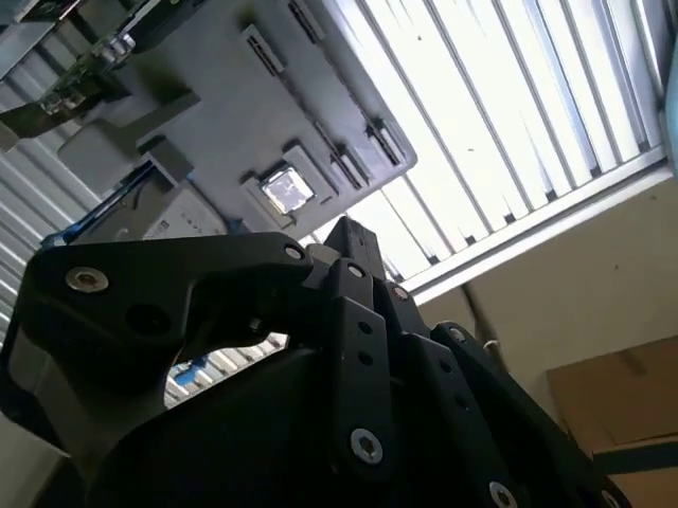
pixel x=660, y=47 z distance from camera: 12 inches
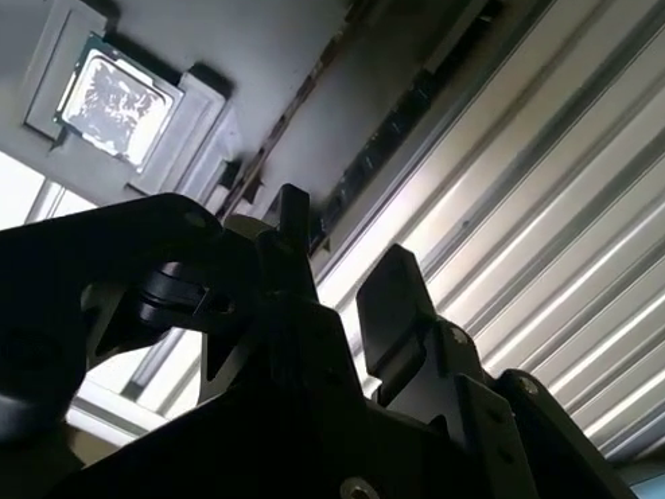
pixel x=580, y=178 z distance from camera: 9 inches
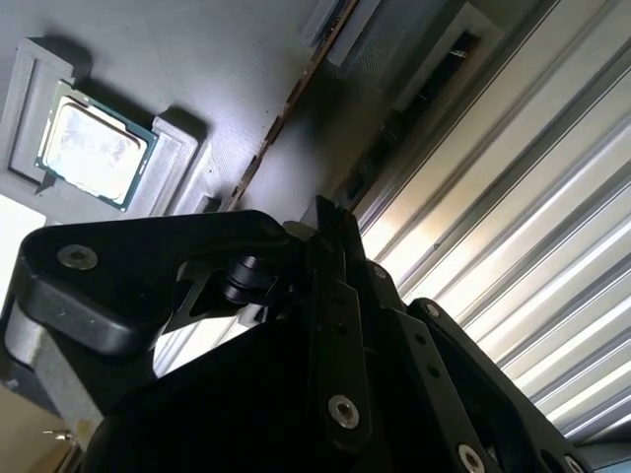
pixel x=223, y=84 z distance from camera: 6 inches
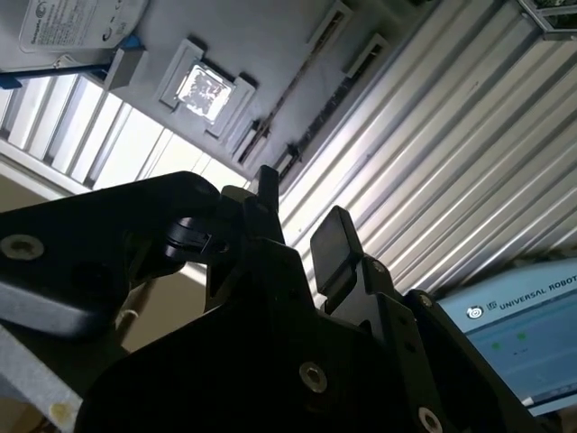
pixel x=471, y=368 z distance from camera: 3 inches
